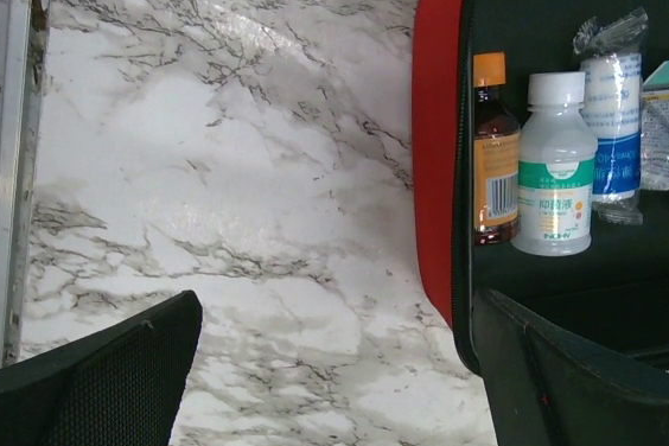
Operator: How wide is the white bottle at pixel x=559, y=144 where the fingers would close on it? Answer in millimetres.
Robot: 39 millimetres
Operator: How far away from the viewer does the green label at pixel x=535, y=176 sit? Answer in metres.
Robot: 0.256 metres
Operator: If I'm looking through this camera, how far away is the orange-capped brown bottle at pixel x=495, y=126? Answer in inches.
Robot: 9.4 inches
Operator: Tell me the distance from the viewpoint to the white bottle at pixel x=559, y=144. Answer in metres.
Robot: 0.248 metres
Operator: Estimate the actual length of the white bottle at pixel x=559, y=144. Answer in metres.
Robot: 0.100 metres
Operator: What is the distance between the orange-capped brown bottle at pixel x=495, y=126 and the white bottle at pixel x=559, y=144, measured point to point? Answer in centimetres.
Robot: 3.9 centimetres
